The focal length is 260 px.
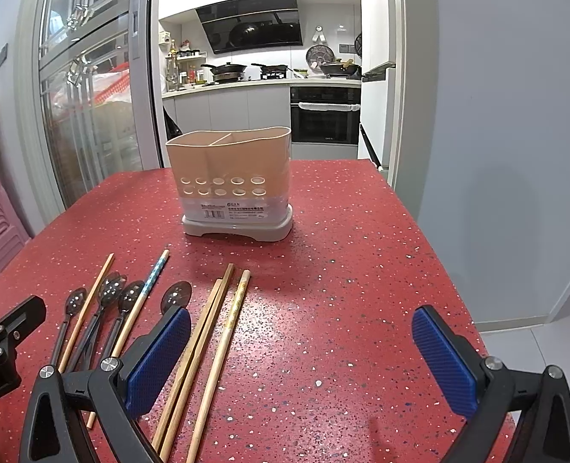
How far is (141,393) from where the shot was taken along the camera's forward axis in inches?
2.47

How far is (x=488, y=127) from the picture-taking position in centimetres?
40.2

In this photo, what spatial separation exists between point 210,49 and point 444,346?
2868 millimetres

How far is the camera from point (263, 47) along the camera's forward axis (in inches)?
80.15

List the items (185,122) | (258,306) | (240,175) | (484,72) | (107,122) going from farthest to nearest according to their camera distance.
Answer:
(185,122), (107,122), (484,72), (240,175), (258,306)

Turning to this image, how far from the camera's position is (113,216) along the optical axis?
433mm

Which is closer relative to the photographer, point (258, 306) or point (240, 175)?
point (258, 306)

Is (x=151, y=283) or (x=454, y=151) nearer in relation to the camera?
(x=151, y=283)

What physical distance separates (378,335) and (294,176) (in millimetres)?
399

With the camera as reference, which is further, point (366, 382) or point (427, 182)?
point (427, 182)

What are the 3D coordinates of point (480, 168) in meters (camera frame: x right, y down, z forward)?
(0.433, -0.142, 0.455)

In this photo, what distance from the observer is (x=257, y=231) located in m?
0.332

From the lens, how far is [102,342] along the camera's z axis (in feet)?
0.650

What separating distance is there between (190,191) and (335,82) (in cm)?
178.6

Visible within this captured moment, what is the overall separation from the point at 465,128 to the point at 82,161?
118.6 centimetres

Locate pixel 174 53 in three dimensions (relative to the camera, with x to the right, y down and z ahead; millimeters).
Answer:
(-1106, -1734, 1970)

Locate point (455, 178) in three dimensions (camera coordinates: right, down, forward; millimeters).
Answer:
(374, -119, 482)

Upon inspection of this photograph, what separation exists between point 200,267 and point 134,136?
814 mm

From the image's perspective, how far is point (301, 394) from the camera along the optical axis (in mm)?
165

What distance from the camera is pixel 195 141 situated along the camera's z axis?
349 mm

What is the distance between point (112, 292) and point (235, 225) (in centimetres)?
17.6

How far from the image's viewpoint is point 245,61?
7.005 ft

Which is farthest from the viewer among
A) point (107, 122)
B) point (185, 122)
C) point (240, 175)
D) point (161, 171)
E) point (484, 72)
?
point (185, 122)
